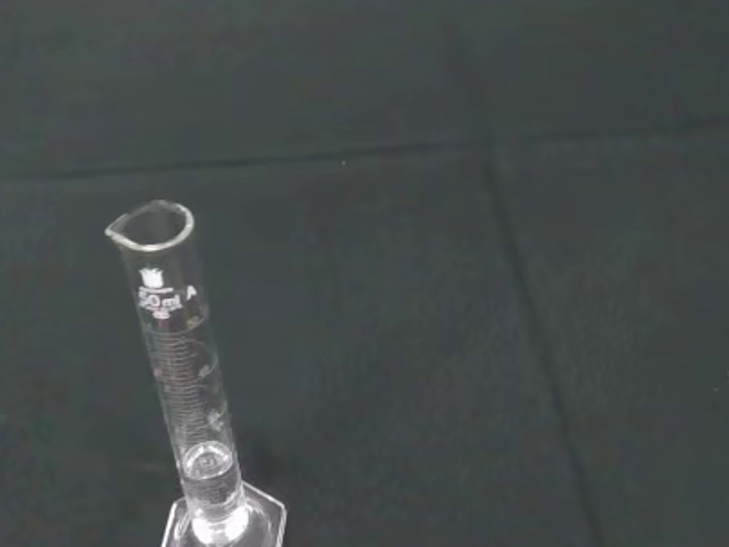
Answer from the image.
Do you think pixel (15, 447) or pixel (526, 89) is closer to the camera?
pixel (15, 447)
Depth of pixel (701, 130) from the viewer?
30.1 inches
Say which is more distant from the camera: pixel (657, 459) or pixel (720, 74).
pixel (720, 74)
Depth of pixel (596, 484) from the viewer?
21.6 inches
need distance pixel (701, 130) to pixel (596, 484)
12.7 inches
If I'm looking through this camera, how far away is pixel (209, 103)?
31.9 inches
